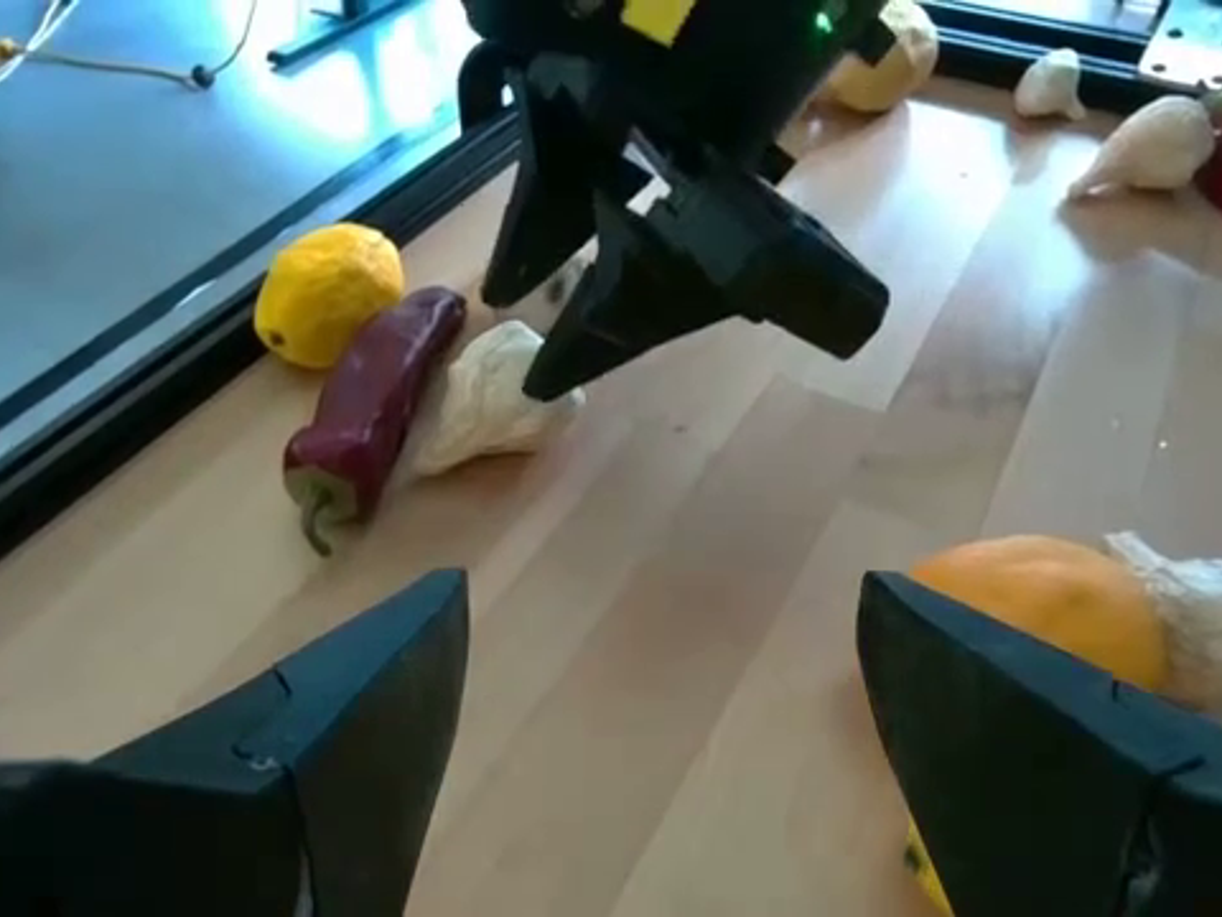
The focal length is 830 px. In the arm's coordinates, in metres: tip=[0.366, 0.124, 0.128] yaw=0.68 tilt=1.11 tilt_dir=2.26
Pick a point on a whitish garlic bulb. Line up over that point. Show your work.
Whitish garlic bulb: pixel (1157, 149)
Spot straight below the gripper: (643, 912)
Offset right in the picture: about 0.271 m
Offset up in the picture: about 0.337 m
Picture right, in the arm's axes = (cos(yaw), sin(yaw)) = (cos(0.68), sin(0.68)) = (0.778, 0.629)
Picture up, in the arm's axes = (-sin(yaw), cos(yaw)) = (-0.629, 0.778)
Move = offset right * picture right + offset up * picture up = 0.271 * (0.778, 0.629) + 0.337 * (-0.629, 0.778) = (-0.001, 0.433) m
New position = tip + move = (0.366, 0.124) + (-0.001, 0.433) = (0.365, 0.557) m
Length of the move = sqrt((-0.001)^2 + 0.433^2) = 0.433 m
Lined up before moving (within 0.02 m)? 0.433 >= 0.02, so no
